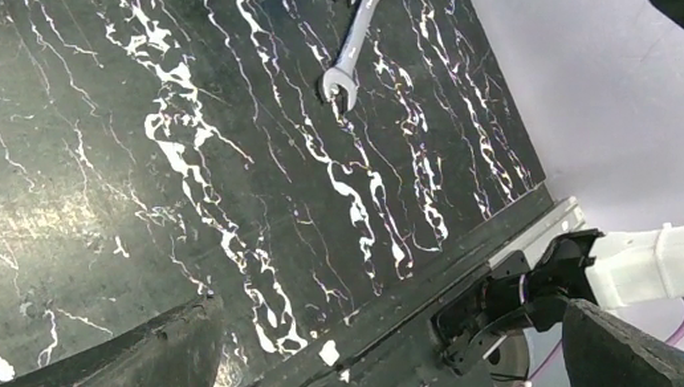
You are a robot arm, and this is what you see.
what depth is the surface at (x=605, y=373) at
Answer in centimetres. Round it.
11 cm.
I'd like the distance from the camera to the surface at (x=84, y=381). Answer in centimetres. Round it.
9 cm.
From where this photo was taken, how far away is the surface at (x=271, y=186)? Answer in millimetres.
502 mm.
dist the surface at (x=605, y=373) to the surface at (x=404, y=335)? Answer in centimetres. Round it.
45 cm.
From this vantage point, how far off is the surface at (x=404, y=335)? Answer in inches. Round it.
22 in.
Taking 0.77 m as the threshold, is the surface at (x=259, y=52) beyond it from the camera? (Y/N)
N.
